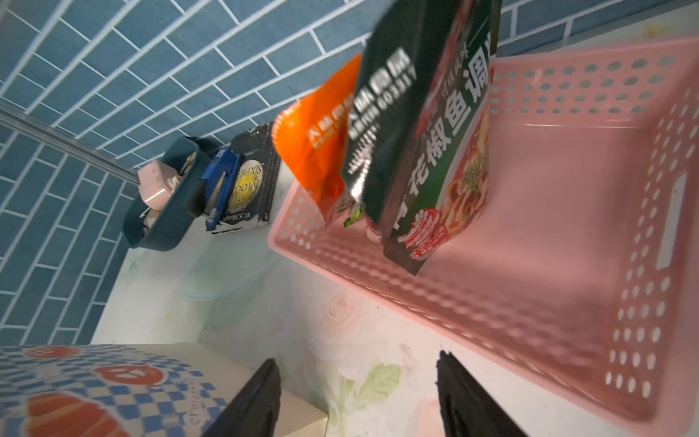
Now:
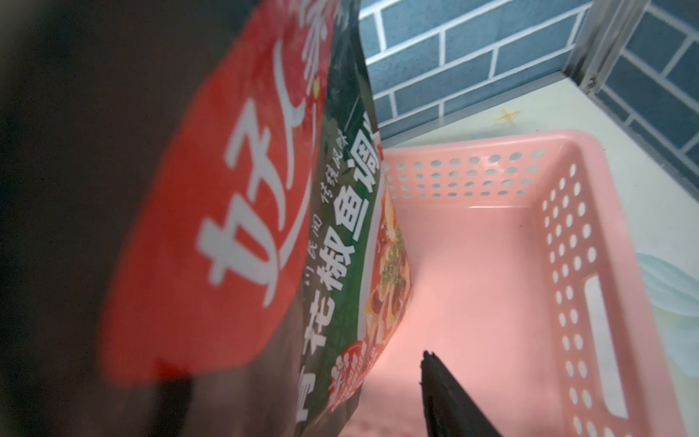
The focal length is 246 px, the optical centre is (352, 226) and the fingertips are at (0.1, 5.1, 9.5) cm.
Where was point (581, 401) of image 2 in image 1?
[634, 275]
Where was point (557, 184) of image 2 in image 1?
[681, 96]
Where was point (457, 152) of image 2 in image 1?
[574, 58]
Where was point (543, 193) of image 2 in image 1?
[663, 109]
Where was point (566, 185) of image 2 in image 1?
[690, 94]
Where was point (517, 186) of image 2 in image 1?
[633, 102]
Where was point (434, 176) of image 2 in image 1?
[543, 88]
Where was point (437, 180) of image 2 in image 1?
[545, 93]
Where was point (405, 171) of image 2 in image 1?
[514, 81]
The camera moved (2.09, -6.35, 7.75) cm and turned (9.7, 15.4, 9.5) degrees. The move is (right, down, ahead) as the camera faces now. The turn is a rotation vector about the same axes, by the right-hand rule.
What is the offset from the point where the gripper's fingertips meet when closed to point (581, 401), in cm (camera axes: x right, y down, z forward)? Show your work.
In image 1: (634, 275)
Lens distortion: small
Corrected for the turn = (634, 275) rotated by (-9.7, -15.4, -9.5) degrees = (526, 270)
Disparity in y = 270 - 401 = -131 px
Pixels from centre = 270 - 226 = 44 px
Depth = (focal length * move down - pixels from centre * move ahead) / disparity = (246 * (-6.35) - 44 * 7.75) / (-131) = (-1562.1 - 341) / (-131) = -1903.1 / (-131) = 14.5 cm
Right of the camera ≈ 13.6 cm
Down from the camera ≈ 9.7 cm
Offset = (right, down, depth) - fingertips = (13.6, 9.7, 14.5) - (0.1, 5.1, 9.5) = (13.5, 4.6, 5.0) cm
Between the fingers? no
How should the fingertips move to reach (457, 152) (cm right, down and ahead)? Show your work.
In image 1: (574, 58)
Lens distortion: small, but non-square pixels can throw off triangulation
Depth ≈ 19.9 cm
Right of the camera ≈ 8.5 cm
Down from the camera ≈ -5.6 cm
Offset = (right, down, depth) - fingertips = (8.5, -5.6, 19.9) - (0.1, 5.1, 9.5) = (8.4, -10.7, 10.4) cm
Between the fingers? no
